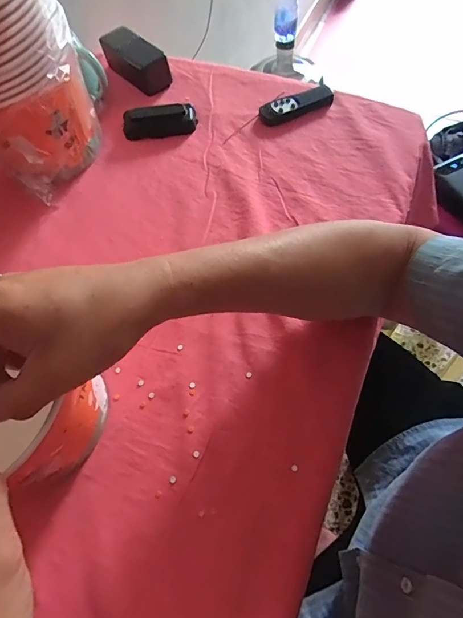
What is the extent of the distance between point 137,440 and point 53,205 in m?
0.334

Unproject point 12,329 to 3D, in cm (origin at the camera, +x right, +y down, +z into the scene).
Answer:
(-11.6, 1.1, 20.5)

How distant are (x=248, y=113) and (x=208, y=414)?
452 millimetres

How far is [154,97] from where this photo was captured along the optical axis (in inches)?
23.88

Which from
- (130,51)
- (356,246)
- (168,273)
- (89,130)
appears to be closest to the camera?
(168,273)

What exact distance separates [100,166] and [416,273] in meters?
0.448

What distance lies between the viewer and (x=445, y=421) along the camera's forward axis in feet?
1.768

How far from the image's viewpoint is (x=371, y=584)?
1.215 feet

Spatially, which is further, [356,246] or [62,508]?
[62,508]

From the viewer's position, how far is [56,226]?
49.5 centimetres

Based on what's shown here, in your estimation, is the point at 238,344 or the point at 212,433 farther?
the point at 238,344

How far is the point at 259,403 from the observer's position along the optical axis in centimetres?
38.1

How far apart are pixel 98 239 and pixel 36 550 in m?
0.328

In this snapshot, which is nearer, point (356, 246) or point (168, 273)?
point (168, 273)

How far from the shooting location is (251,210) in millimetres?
475

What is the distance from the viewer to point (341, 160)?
51.1cm

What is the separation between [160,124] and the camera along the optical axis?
55.2 centimetres

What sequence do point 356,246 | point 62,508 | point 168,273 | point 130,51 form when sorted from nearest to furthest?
1. point 168,273
2. point 356,246
3. point 62,508
4. point 130,51

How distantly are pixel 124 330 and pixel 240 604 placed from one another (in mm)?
253

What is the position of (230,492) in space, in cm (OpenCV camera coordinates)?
(-0.1, 16.3, 35.0)

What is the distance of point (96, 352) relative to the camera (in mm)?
224

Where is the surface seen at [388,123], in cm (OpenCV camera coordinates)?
(22.9, -27.0, 53.4)

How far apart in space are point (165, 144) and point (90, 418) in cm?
40.2
